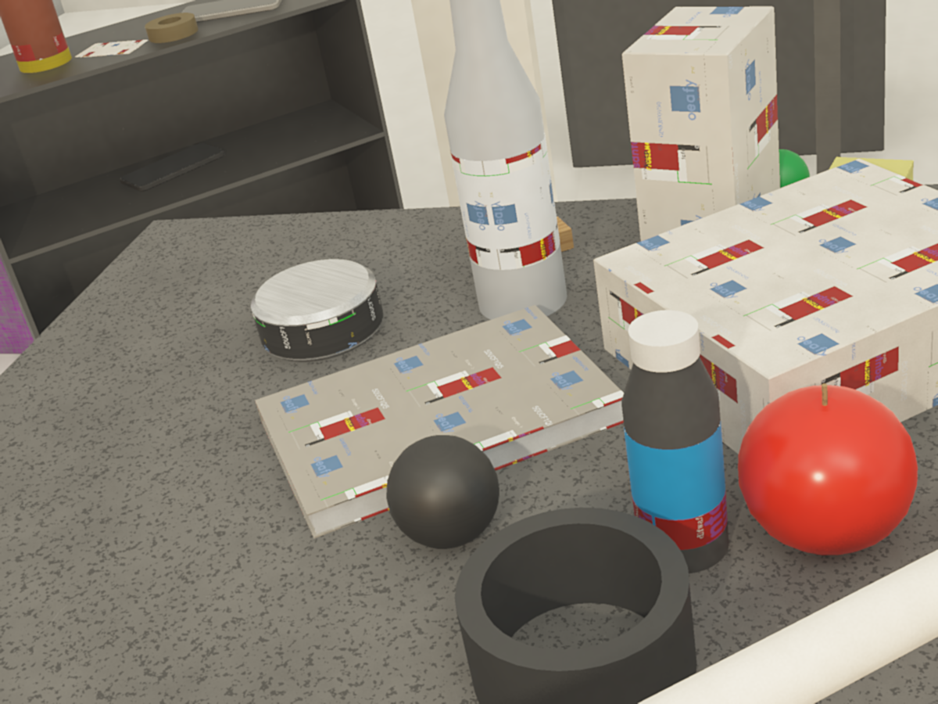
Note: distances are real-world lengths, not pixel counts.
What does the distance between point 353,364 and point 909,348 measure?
342mm

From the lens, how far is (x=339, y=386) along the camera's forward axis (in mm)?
733

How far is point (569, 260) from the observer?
0.858m

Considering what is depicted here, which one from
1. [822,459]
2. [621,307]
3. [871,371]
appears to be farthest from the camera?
[621,307]

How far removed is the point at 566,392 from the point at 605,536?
16.0 cm

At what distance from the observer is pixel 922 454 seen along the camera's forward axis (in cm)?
61.6

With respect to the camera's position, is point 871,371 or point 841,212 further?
point 841,212

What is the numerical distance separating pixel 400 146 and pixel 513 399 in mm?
2268

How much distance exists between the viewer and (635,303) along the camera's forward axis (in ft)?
2.251

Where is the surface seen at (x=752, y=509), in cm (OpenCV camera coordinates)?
(13.0, 7.2, 55.7)

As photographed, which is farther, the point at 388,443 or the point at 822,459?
the point at 388,443

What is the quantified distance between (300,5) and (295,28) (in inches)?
8.43

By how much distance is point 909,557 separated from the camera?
0.555 metres

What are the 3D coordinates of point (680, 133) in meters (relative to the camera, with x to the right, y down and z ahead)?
(0.131, -0.135, 0.752)

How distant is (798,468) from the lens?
1.731ft

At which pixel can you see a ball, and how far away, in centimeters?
(442, 491), 57.9 centimeters

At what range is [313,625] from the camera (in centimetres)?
58.2

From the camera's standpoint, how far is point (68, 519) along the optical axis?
0.689 meters
